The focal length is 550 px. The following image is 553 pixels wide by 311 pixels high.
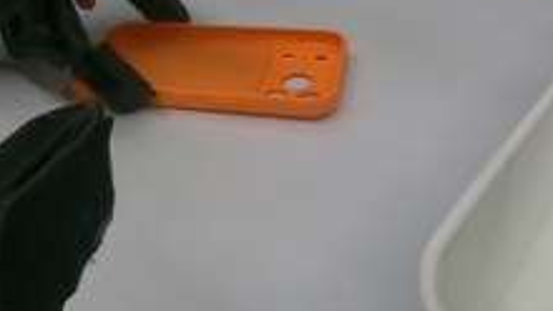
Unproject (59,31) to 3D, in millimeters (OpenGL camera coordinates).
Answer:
(-105, 60, -259)

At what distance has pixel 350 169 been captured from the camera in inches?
10.08

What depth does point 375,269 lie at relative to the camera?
21.4 centimetres

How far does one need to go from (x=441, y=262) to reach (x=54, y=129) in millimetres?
70

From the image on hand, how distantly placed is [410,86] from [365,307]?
0.472ft

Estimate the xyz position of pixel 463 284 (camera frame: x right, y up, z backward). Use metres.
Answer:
(0.047, -0.032, -0.139)

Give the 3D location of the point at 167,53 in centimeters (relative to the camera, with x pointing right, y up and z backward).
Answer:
(-6.8, 6.4, -33.7)

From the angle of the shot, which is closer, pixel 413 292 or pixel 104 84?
pixel 413 292

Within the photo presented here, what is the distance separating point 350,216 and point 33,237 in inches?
6.94

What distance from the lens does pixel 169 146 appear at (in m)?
0.273

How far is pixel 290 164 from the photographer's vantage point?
0.853ft

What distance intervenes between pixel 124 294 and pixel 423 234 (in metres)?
0.119

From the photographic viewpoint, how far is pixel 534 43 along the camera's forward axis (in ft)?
1.086

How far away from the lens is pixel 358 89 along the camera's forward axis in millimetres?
304

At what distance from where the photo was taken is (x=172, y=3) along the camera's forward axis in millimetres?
343

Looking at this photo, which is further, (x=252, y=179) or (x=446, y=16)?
(x=446, y=16)

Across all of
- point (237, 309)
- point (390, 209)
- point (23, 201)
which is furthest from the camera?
point (390, 209)

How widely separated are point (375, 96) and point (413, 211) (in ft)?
0.278

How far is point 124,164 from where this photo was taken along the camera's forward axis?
26.5cm

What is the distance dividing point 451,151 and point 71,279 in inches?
8.43

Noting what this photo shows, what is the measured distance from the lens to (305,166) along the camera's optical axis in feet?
0.848

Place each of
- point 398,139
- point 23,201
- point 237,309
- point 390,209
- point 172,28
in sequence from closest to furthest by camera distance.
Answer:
1. point 23,201
2. point 237,309
3. point 390,209
4. point 398,139
5. point 172,28

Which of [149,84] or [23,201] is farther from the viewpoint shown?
[149,84]
